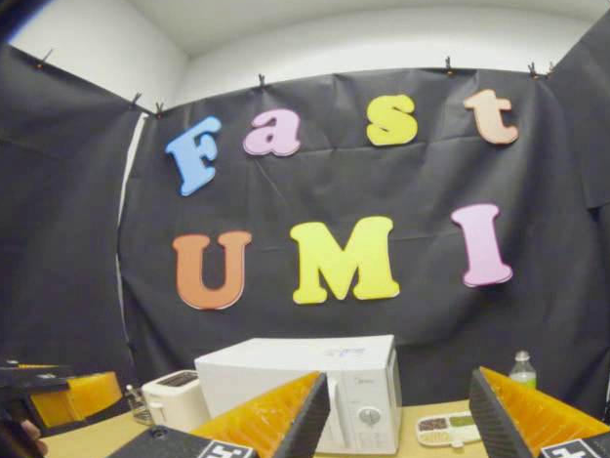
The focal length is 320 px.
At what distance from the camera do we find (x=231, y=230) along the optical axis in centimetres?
112.8

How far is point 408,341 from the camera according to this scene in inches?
34.30

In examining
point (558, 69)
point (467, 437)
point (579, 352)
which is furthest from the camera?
point (558, 69)

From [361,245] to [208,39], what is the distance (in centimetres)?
217.8

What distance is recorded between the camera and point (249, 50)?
5.982 feet

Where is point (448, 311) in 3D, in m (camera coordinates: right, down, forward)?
(0.429, 0.285, 0.853)

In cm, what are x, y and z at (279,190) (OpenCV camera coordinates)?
(-9.6, -15.5, 113.5)

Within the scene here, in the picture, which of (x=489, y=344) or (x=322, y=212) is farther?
(x=322, y=212)

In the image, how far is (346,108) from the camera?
3.782ft

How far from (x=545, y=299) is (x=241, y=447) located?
105.4cm

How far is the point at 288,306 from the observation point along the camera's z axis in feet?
3.359

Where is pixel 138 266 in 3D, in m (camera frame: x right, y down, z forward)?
(-0.656, 0.140, 1.086)

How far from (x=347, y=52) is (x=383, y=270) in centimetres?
141.8

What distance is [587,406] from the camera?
0.571 m

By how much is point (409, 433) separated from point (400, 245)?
63.8 centimetres

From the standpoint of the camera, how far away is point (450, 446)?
454 millimetres

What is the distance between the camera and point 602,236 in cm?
68.6

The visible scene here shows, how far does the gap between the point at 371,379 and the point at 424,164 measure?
0.819m

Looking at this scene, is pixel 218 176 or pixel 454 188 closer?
pixel 454 188

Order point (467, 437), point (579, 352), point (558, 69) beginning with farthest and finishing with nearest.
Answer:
point (558, 69), point (579, 352), point (467, 437)

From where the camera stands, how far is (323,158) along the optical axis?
3.686 feet

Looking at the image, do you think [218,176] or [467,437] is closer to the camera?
[467,437]

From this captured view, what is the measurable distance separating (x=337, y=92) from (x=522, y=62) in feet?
3.186
